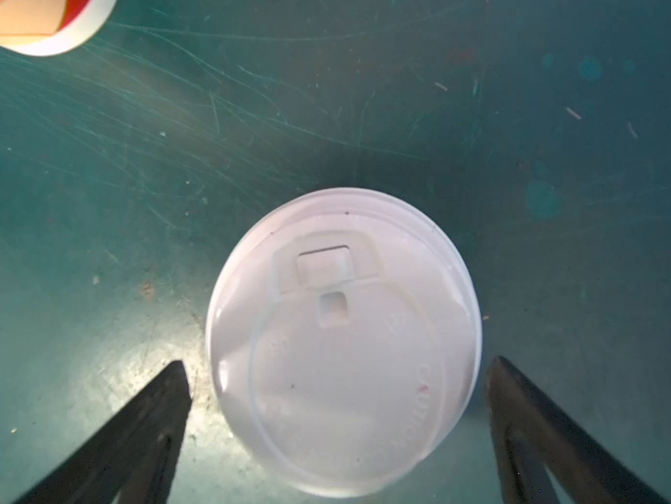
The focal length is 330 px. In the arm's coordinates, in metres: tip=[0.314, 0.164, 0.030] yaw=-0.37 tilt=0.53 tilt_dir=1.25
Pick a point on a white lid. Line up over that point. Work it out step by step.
White lid: at (344, 325)
Going straight down, the gripper lands at: (329, 386)
Offset right in the image ≈ 0.004 m
Offset up in the image ≈ 0.017 m
Image right, in the arm's axes = (cos(yaw), sin(yaw)) = (cos(-0.37), sin(-0.37)) = (0.932, -0.362)
Image up, in the arm's axes = (-sin(yaw), cos(yaw)) = (0.362, 0.932)
Move = offset right × image right + offset up × image up = 0.004 × (0.932, -0.362) + 0.017 × (0.362, 0.932) = (0.010, 0.014) m
New position = tip + move = (0.314, 0.164) + (0.010, 0.014) = (0.324, 0.178) m
Distance to move = √(0.010² + 0.014²) = 0.017 m
Lined up before moving (within 0.02 m)? 0.017 < 0.02, so yes
